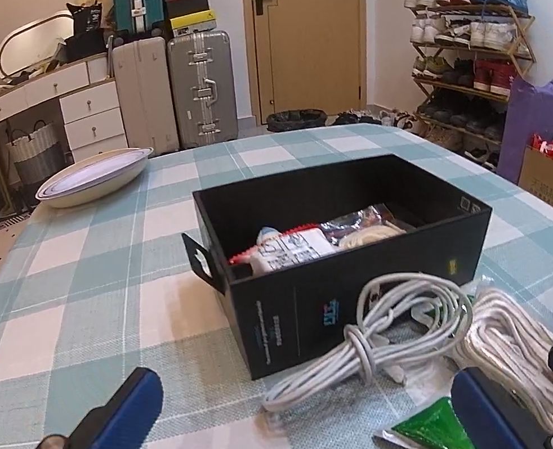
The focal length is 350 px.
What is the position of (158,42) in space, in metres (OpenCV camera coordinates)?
(-0.655, -1.008, 1.631)

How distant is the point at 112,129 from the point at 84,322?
183.9 cm

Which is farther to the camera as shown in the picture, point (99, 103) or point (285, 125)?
point (99, 103)

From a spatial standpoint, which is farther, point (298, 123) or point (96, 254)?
point (298, 123)

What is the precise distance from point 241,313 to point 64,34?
221.7cm

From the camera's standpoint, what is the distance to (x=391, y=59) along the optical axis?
7.463 ft

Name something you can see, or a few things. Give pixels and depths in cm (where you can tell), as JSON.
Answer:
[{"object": "green sachet", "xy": [445, 447], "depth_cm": 12.1}, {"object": "open black box", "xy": [343, 289], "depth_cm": 17.9}, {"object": "coiled white cable", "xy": [383, 339]}, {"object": "table", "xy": [96, 301], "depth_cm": 26.6}, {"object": "clear zip bag", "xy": [518, 345]}, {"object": "oval dish", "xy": [93, 176]}]

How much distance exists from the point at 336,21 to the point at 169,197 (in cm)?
247.6

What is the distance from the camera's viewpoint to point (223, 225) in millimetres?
267

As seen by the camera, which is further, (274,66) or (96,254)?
(274,66)

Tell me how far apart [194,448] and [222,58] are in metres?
1.950

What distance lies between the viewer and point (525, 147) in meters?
1.128

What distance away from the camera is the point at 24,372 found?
0.644ft

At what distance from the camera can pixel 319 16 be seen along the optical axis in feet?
7.371

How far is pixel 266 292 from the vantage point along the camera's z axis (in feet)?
0.530

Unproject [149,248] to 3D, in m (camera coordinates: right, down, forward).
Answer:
(-0.128, 0.021, 0.331)

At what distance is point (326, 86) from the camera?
255.5 cm

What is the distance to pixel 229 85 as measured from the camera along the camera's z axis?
186.7 centimetres
